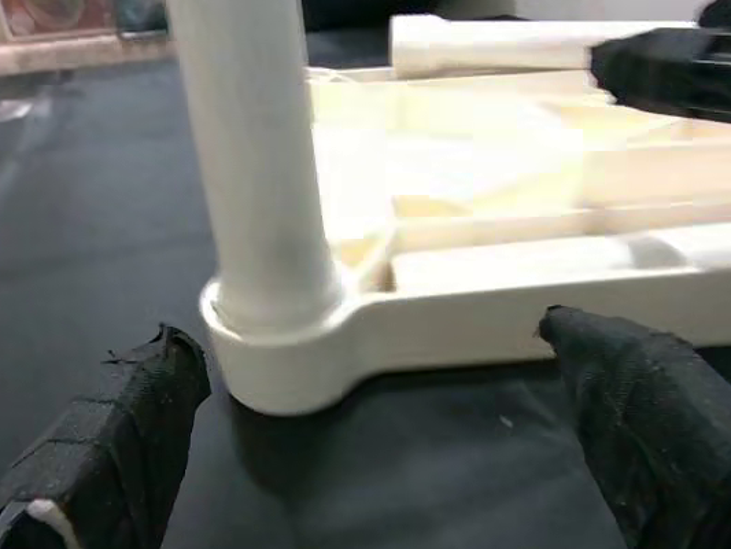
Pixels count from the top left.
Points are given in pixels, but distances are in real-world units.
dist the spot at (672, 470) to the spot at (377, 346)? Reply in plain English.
The spot at (672, 470) and the spot at (377, 346) sit about 5.1 inches from each other.

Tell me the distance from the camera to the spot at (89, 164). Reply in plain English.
The distance between the camera and the spot at (89, 164) comes out to 16.3 inches.

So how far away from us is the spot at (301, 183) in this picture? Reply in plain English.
Seen from the camera, the spot at (301, 183) lies at a depth of 6.4 inches.

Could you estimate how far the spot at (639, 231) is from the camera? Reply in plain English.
Looking through the camera, the spot at (639, 231) is about 9.2 inches away.

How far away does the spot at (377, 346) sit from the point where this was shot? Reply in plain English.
The picture puts the spot at (377, 346) at a depth of 7.6 inches.

